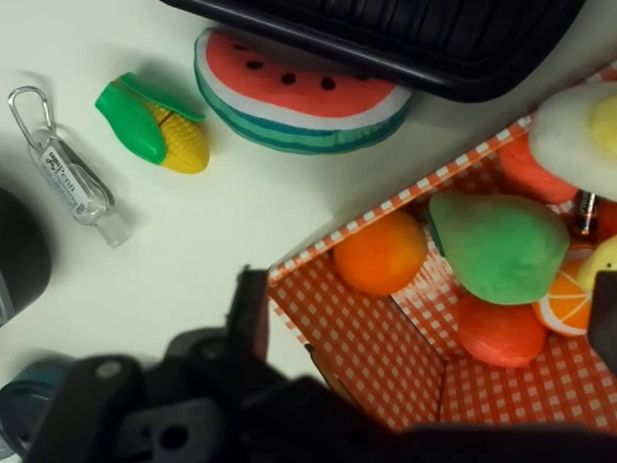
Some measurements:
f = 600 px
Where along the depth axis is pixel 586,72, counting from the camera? It's 33.4 cm away.
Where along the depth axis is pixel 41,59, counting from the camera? It's 40.6 cm away.
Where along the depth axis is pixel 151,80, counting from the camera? It's 39.5 cm away.
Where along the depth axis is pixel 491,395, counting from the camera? It's 38.0 cm away.
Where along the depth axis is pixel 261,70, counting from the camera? It's 33.3 cm away.
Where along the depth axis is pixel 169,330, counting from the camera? It's 49.1 cm away.
